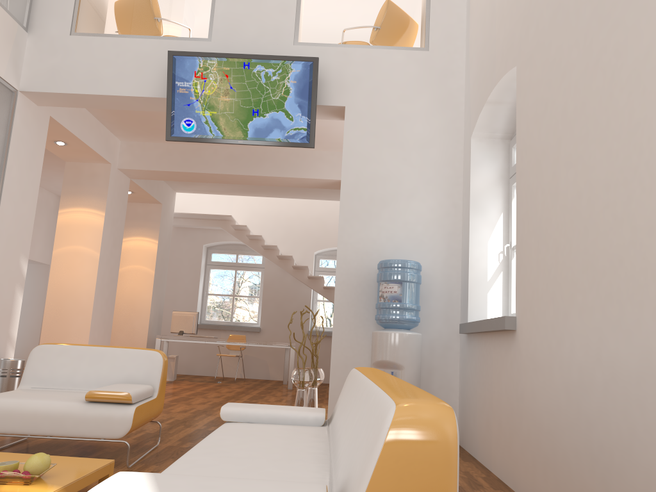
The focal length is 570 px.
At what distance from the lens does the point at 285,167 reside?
25.7ft

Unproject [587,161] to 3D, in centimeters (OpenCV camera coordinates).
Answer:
(114, -37, 251)

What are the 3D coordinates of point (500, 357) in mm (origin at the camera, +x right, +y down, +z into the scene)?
(1121, 722, 3690)

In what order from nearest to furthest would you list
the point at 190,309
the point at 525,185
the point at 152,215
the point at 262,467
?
the point at 262,467 → the point at 525,185 → the point at 152,215 → the point at 190,309

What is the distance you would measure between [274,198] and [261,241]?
4.04 ft

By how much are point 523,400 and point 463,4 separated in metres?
3.98

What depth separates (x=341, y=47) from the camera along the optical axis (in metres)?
5.49

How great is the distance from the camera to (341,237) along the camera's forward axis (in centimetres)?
516

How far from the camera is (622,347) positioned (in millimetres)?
2105

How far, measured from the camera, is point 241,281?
1368 cm

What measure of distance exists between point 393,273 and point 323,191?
544cm

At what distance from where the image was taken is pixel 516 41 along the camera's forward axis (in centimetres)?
373

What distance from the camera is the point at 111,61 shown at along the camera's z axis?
5505mm

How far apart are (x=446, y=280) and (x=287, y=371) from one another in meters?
5.88

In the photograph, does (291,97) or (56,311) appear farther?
(56,311)

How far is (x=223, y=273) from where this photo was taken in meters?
13.7

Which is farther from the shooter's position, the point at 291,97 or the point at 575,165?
the point at 291,97

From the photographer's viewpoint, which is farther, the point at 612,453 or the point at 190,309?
the point at 190,309

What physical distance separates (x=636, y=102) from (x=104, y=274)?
701cm

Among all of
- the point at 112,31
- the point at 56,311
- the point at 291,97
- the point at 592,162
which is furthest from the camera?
the point at 56,311

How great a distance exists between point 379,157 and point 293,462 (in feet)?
12.3

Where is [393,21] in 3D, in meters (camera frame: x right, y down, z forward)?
(0.64, -2.19, 5.54)

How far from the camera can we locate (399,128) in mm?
5326
